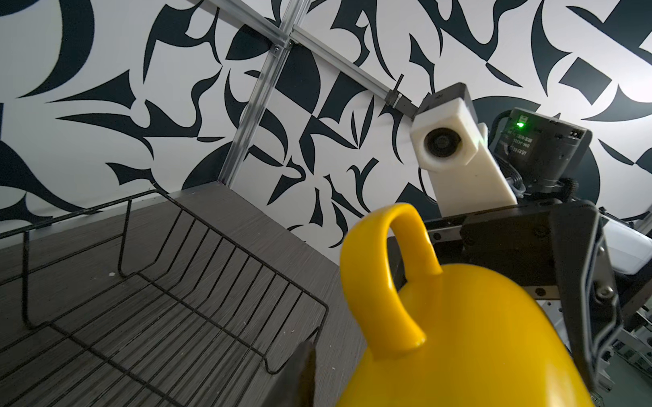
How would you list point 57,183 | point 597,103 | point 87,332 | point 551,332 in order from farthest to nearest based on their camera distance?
point 597,103
point 57,183
point 87,332
point 551,332

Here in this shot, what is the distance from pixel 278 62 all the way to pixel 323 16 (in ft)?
0.53

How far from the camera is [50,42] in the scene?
0.37 m

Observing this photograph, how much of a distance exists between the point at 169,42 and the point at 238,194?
0.47 meters

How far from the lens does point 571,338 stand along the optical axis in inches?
3.94

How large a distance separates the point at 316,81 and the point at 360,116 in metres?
0.15

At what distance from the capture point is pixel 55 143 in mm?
444

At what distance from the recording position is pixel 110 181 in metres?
0.56

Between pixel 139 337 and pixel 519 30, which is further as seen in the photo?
pixel 519 30

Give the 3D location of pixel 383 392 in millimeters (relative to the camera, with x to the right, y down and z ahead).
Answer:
(14, 42, 63)

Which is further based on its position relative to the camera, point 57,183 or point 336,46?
point 336,46

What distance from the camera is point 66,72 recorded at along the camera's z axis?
0.41 meters

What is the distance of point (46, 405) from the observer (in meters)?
0.30

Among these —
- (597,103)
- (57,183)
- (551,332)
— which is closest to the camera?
(551,332)

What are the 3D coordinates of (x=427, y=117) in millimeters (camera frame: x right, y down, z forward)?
(59, -46, 149)

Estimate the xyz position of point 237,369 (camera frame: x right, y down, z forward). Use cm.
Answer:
(-12.5, 22.4, 40.5)

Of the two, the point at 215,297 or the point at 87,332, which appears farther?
the point at 215,297

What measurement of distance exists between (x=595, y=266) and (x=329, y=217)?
2.366ft

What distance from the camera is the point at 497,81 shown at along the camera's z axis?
0.61 m

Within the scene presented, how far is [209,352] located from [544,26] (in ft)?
2.94

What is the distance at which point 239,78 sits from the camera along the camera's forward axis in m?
0.71

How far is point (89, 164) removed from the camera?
1.665 feet

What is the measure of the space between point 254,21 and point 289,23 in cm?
14.3
